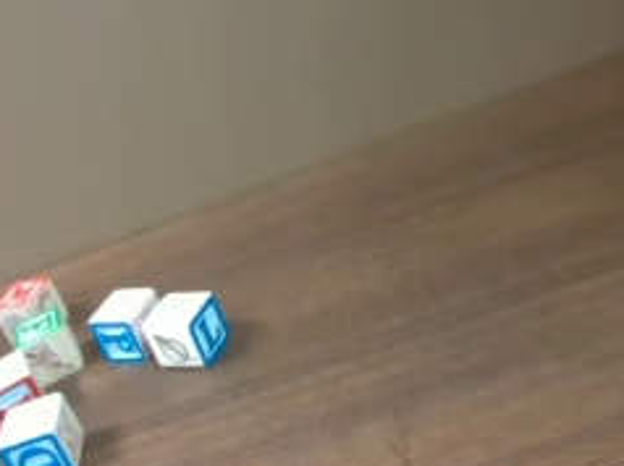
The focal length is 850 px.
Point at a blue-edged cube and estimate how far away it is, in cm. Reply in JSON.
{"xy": [38, 446], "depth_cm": 40.2}
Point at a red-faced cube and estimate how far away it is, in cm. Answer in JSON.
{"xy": [3, 383], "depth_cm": 45.0}
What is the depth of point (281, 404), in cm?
40.9
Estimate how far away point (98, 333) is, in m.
0.48
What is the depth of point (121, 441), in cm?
42.3
